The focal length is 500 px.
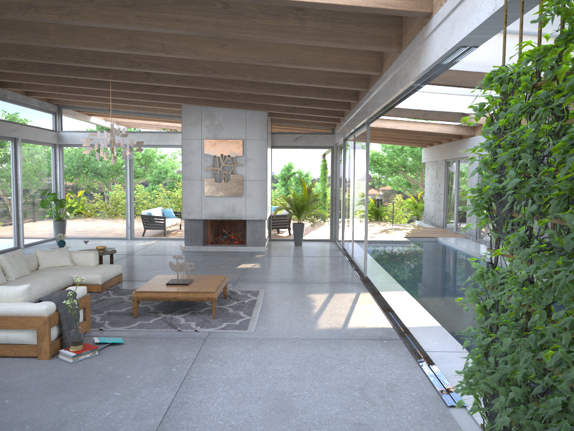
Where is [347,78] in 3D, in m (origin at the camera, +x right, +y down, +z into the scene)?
(0.93, -2.10, 7.64)

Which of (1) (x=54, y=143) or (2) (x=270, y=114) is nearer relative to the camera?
(2) (x=270, y=114)

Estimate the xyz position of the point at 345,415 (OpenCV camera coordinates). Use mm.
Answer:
(437, 1488, 3712)

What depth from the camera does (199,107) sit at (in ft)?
38.7

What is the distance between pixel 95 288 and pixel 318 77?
4.69 m

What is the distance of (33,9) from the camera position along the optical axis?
5.31 metres

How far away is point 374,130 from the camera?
16.3m

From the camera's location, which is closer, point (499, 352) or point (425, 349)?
point (499, 352)

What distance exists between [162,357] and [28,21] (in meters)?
4.74

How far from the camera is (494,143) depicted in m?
2.75

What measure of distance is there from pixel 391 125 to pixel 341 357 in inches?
447

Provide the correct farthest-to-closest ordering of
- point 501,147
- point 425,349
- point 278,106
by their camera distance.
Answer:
point 278,106, point 425,349, point 501,147

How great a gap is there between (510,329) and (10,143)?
12332mm

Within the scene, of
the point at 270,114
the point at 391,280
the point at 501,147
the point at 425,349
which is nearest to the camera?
the point at 501,147

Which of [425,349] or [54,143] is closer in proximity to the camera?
[425,349]

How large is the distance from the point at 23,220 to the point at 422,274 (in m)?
9.67

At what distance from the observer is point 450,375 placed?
448cm

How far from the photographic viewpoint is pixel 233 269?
961cm

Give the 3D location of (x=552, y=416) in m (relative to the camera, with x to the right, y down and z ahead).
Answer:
(1.13, 0.86, 2.12)

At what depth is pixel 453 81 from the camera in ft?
27.3

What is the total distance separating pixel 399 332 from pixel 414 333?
166 millimetres

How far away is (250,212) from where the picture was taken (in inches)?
471

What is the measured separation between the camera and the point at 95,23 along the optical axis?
5319 mm
